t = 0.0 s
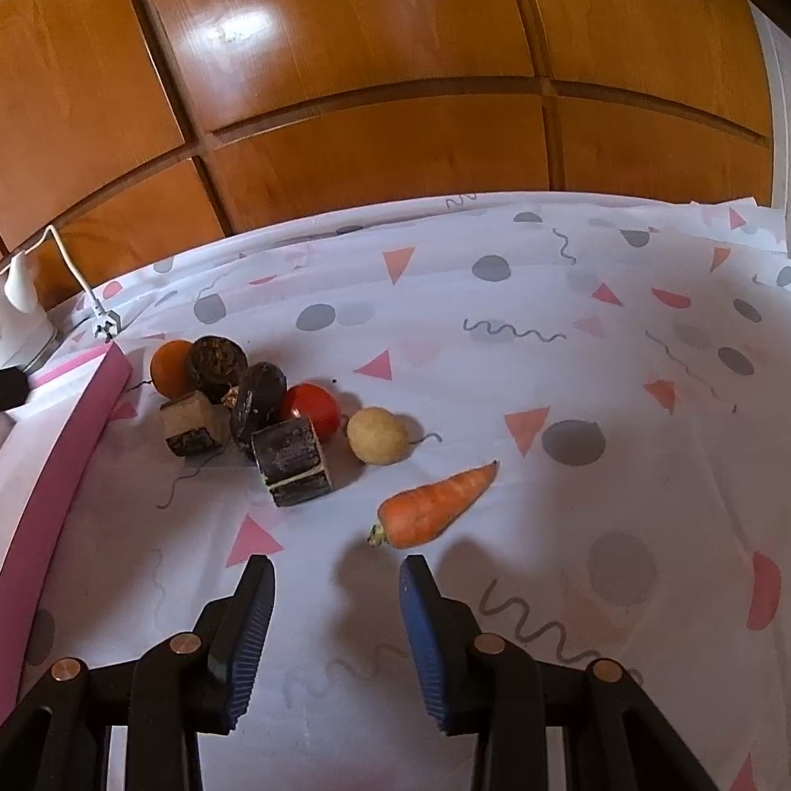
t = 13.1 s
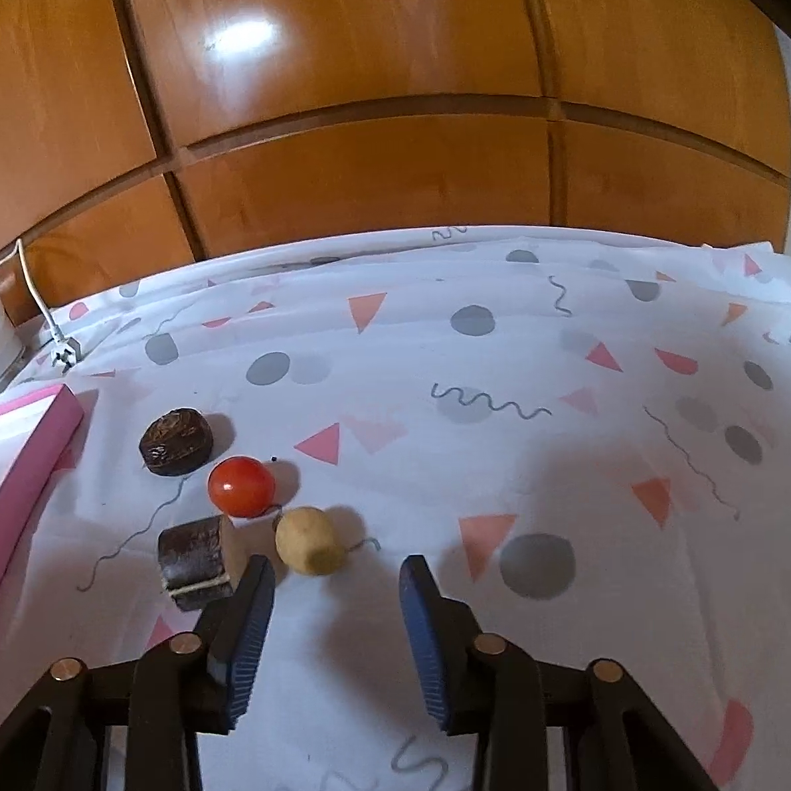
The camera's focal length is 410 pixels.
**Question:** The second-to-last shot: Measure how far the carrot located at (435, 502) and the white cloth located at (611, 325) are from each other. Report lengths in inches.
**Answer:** Looks like 7.4 inches.

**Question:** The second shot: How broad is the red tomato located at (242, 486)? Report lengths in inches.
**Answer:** roughly 1.3 inches

